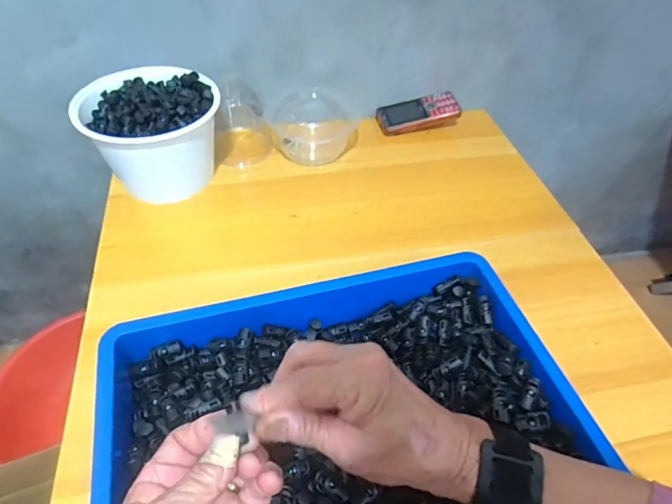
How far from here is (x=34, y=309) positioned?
92.8cm

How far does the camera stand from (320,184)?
0.610 metres

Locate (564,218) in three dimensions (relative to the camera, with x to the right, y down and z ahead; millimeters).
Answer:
(306, -45, 590)

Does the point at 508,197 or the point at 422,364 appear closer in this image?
the point at 422,364

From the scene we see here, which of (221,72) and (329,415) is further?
(221,72)

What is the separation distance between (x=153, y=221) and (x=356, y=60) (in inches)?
14.36

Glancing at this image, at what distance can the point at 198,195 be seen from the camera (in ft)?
1.966

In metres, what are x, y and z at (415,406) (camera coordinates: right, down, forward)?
(0.048, 0.095, 0.270)

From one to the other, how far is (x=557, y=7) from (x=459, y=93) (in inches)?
7.21

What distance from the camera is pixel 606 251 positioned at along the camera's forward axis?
1225 millimetres

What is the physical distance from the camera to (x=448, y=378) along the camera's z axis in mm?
386

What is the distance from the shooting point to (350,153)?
2.206 feet

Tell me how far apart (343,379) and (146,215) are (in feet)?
1.352

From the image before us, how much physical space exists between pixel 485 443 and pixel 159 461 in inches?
8.08

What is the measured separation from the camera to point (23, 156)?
0.670m

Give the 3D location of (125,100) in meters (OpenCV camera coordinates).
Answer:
(-0.262, -0.189, 0.550)

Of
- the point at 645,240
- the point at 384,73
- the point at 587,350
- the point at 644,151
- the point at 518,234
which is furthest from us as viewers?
the point at 645,240

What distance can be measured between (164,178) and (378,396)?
16.86 inches

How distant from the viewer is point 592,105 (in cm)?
85.7

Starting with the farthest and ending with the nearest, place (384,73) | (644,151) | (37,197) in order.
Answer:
(644,151)
(37,197)
(384,73)

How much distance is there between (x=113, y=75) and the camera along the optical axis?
573 millimetres

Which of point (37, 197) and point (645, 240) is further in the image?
point (645, 240)

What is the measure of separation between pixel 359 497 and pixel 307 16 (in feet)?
1.852
